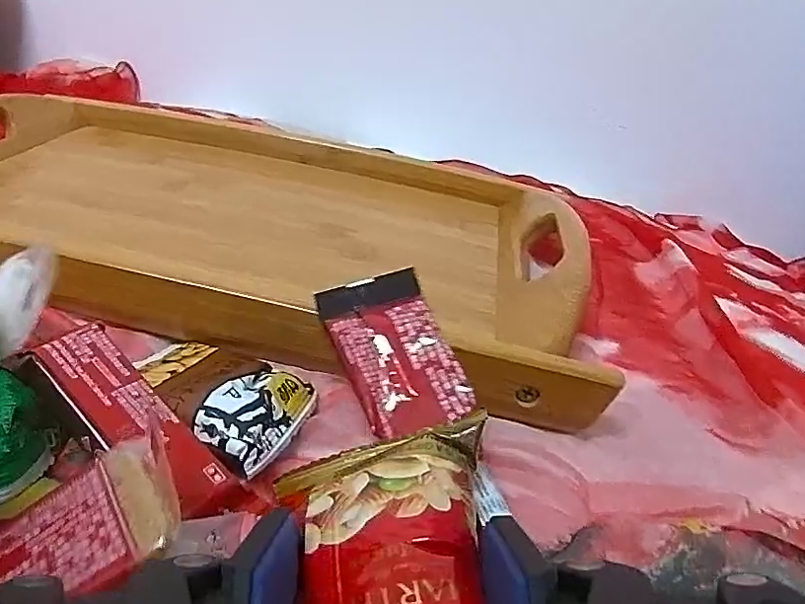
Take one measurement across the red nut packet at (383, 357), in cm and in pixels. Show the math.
Physical size ≈ 2.6 cm
Edge pixels: (347, 375), (439, 332)
Apparent size = √((439 − 347)² + (375 − 332)²) = 102 px
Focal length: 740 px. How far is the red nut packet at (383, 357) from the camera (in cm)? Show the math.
Distance = focal length × physical size / apparent size = 740 × 2.6 / 102 = 18.9 cm
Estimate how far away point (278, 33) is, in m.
0.693
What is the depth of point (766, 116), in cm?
65.3
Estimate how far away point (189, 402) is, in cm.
21.1
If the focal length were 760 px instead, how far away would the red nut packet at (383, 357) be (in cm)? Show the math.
Distance = focal length × physical size / apparent size = 760 × 2.6 / 102 = 19.4 cm
